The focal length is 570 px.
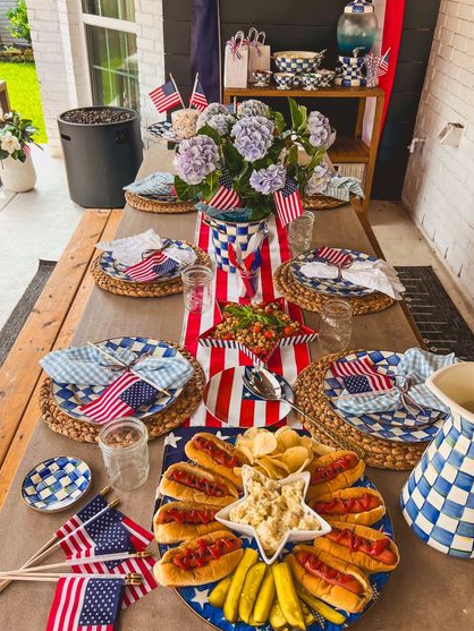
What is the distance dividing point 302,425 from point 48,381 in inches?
22.3

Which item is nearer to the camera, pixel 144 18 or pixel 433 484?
pixel 433 484

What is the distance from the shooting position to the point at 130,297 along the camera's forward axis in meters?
1.59

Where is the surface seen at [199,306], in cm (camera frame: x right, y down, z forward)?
(-10, -2, 155)

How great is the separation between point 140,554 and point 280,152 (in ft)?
3.49

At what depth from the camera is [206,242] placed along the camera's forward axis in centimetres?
191

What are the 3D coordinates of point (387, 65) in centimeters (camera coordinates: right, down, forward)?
(88, -147, 333)

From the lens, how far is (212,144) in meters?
1.41

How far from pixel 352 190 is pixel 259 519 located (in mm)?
1581

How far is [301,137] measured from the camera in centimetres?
154

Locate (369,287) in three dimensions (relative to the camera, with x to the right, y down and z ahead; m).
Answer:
(0.37, -0.08, 1.60)

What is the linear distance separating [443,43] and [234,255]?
2.54 m

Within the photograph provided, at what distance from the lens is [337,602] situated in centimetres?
82

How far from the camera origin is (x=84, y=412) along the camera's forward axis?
1.14 meters

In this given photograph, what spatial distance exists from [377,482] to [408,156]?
3314mm

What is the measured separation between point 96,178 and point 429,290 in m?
2.18

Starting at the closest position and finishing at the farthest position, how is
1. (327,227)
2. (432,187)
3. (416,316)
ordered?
(327,227), (416,316), (432,187)

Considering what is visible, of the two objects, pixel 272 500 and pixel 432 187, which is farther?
pixel 432 187

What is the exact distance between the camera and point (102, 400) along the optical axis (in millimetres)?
1164

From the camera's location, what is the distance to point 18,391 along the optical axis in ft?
5.36

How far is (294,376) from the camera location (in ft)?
4.35

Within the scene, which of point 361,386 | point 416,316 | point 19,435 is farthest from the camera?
point 416,316

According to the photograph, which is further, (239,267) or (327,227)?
(327,227)
